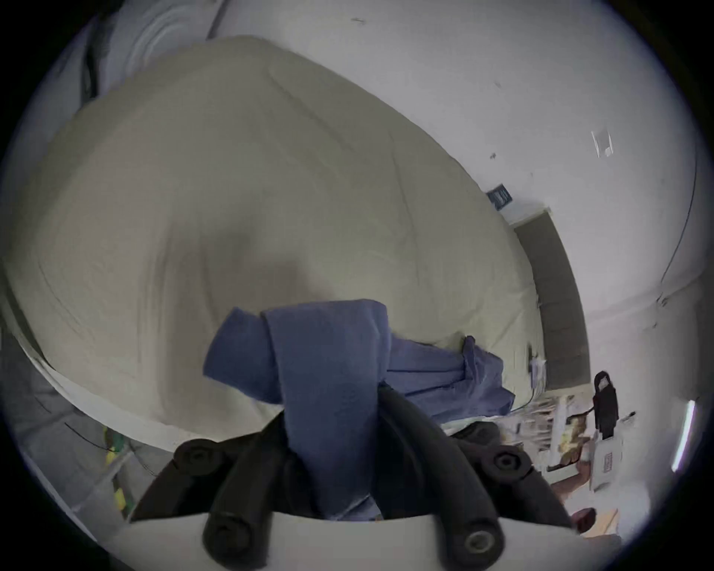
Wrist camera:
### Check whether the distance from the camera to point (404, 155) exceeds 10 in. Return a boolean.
true

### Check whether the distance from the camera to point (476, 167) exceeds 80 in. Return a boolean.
false

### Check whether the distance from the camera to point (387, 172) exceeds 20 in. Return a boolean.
false

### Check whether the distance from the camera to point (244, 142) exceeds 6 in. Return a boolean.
true

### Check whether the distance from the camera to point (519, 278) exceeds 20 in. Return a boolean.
true

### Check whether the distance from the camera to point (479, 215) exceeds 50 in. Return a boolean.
false

